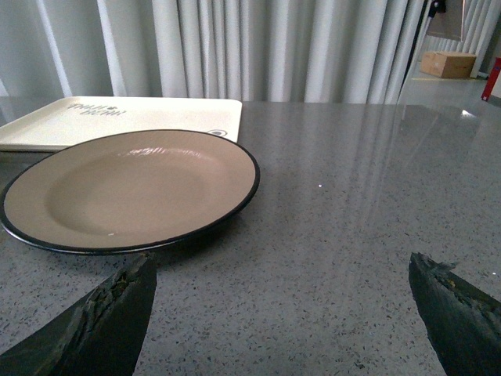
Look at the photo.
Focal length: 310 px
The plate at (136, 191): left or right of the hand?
Left
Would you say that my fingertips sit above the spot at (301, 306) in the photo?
Yes
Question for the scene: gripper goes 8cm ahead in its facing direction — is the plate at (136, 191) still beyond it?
Yes
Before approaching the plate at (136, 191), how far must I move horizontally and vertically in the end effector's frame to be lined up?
Left: 12.9cm, down: 9.4cm
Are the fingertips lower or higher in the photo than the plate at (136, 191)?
Lower
